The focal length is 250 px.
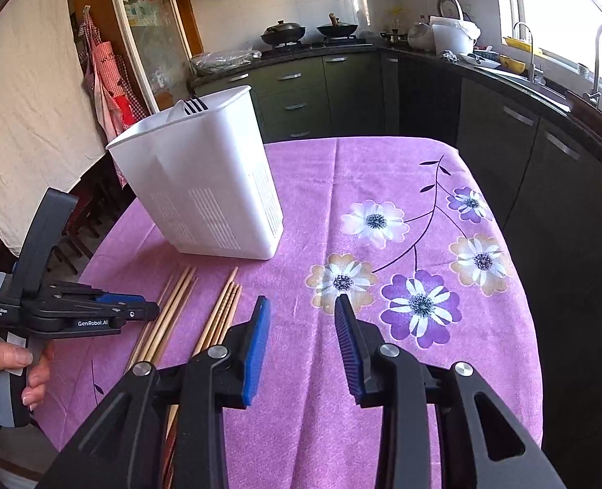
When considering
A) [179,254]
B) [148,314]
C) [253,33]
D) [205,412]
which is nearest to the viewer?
[205,412]

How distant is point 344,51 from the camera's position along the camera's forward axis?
126.6cm

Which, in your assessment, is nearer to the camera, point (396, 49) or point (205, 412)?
point (205, 412)

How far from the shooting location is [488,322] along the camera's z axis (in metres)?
0.162

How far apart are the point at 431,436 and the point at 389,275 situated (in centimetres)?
14.3

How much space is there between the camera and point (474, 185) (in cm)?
27.4

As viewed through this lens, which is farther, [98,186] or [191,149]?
[98,186]

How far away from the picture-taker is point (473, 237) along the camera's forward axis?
0.223 meters

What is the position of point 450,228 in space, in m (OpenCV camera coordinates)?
(0.161, -0.017, 0.238)

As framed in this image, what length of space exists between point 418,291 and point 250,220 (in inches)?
6.18

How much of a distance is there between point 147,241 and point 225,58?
1.610m

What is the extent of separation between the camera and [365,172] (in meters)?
0.331

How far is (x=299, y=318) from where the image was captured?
204mm

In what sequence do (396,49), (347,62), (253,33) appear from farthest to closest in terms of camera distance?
(253,33) > (347,62) > (396,49)

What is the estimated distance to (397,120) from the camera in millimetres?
1414

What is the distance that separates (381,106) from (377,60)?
0.356 meters

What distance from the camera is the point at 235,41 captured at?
4.925 feet

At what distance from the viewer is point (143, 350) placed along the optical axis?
19.9cm

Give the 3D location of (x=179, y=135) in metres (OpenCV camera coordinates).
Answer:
(-0.085, -0.077, 0.151)

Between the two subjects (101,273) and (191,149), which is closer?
(191,149)

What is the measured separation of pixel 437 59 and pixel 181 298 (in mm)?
1205

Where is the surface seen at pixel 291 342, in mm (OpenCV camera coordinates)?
(-7, 78, 191)

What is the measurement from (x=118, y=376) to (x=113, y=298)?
8.4 centimetres
